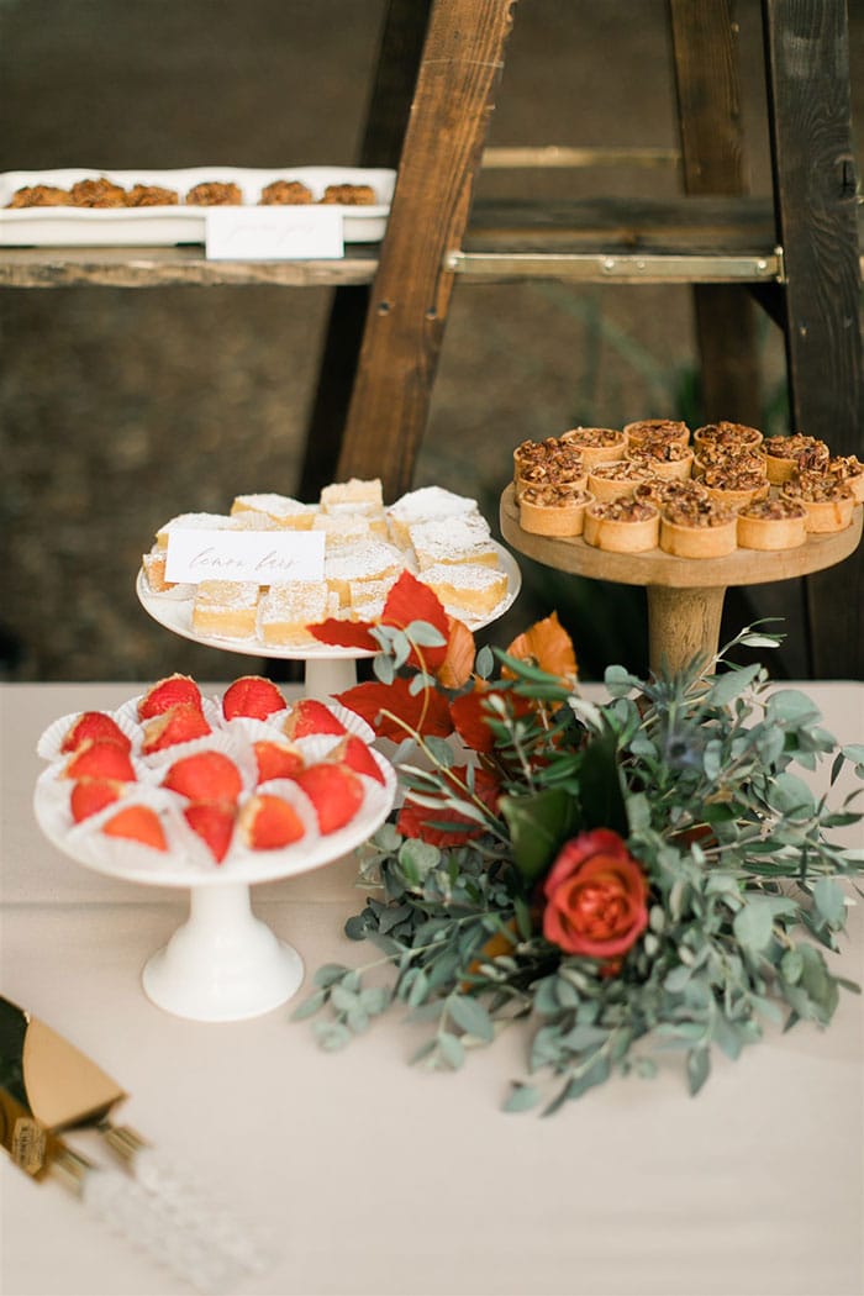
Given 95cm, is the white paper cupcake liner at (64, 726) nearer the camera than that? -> no
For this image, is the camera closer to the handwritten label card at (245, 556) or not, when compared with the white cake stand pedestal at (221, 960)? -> no
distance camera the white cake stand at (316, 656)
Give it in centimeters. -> ~138.8cm
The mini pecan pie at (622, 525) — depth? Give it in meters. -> ~1.343m
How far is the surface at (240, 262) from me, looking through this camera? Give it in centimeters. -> ~172.1cm
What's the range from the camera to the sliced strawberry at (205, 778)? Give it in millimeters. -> ~1193mm
